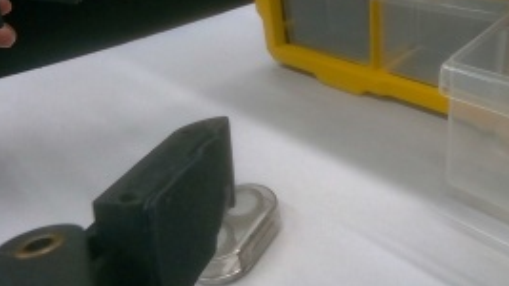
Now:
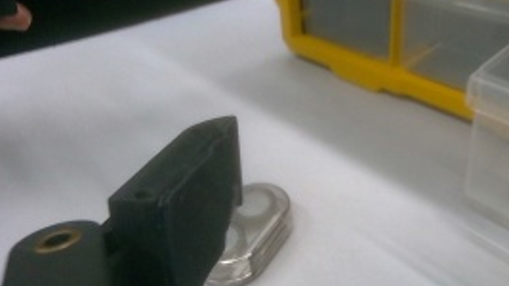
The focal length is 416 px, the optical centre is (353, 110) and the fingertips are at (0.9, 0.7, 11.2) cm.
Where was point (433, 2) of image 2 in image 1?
[409, 4]
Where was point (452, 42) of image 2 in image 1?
[432, 44]
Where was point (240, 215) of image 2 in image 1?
[229, 215]
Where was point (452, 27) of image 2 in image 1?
[429, 27]
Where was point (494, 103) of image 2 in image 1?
[468, 90]
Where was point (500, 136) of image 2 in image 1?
[479, 127]
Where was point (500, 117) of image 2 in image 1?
[475, 103]
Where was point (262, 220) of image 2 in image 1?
[249, 218]
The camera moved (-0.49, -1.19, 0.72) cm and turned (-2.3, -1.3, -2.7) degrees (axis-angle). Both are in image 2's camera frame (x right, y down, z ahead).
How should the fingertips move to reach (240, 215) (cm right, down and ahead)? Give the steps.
Match in image 1: (229, 215)
Lens distortion: small
With the camera's turn undone = (229, 215) rotated by (2.3, 1.3, 2.7) degrees = (236, 191)
Disparity in y = 191 − 215 = -24 px
Pixels from centre = 191 − 110 = 81 px
Depth = (focal length × move down − pixels from centre × move ahead) / disparity = (416 × (-1.19) − 81 × 0.72) / (-24) = (-495.04 − 58.32) / (-24) = -553.36 / (-24) = 23.1 cm
Right of the camera = (x − centre x) × depth / focal length = (240 − 353) × 23.1 / 416 = -6.3 cm
Down from the camera = (y − centre y) × depth / focal length = (215 − 110) × 23.1 / 416 = 5.8 cm
From the fingertips = (right, down, depth) − fingertips = (-6.3, 5.8, 23.1) − (0.9, 0.7, 11.2) = (-7.2, 5.1, 11.9) cm
Between the fingers? no
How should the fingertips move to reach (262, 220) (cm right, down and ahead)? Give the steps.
Match in image 1: (249, 218)
Lens distortion: small
With the camera's turn undone = (249, 218) rotated by (2.3, 1.3, 2.7) degrees = (255, 195)
Disparity in y = 195 − 220 = -25 px
Pixels from centre = 195 − 110 = 85 px
Depth = (focal length × move down − pixels from centre × move ahead) / disparity = (416 × (-1.19) − 85 × 0.72) / (-25) = (-495.04 − 61.2) / (-25) = -556.24 / (-25) = 22.2 cm
Right of the camera = (x − centre x) × depth / focal length = (262 − 353) × 22.2 / 416 = -4.9 cm
Down from the camera = (y − centre y) × depth / focal length = (220 − 110) × 22.2 / 416 = 5.9 cm
From the fingertips = (right, down, depth) − fingertips = (-4.9, 5.9, 22.2) − (0.9, 0.7, 11.2) = (-5.8, 5.2, 11.0) cm
Between the fingers? no
